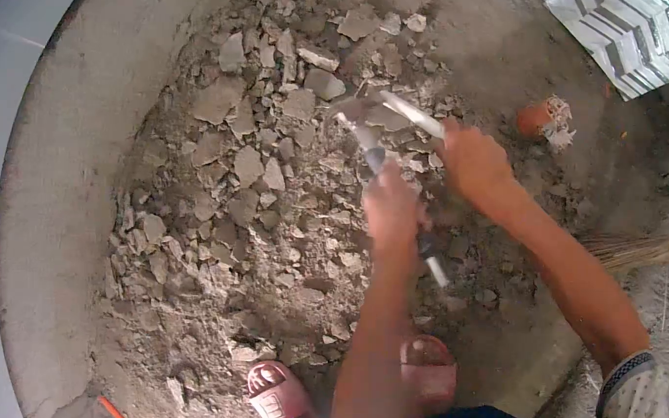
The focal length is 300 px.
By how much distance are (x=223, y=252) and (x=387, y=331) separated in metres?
0.29

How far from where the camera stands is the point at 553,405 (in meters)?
0.23

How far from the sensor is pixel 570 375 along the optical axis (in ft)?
0.79

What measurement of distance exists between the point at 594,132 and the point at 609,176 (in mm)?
96

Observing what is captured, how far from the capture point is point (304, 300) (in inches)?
19.07

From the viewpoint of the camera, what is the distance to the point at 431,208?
1.540 feet

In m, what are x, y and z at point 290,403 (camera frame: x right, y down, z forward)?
(-0.092, 0.335, 0.448)

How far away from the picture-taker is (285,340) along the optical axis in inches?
18.75

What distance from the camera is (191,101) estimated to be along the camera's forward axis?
474 mm

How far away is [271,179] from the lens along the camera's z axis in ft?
1.54

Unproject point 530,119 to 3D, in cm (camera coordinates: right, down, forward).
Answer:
(33.1, -16.8, 43.0)

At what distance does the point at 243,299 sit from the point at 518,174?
52.2 centimetres

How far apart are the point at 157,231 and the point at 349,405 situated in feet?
1.34

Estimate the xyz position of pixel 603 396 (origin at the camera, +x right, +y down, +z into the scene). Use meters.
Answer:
(0.232, 0.164, 0.147)

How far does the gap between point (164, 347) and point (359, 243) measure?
0.47 meters

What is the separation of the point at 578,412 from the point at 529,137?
44.9cm

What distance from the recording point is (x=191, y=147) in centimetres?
48.2

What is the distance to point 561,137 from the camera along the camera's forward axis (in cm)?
36.2
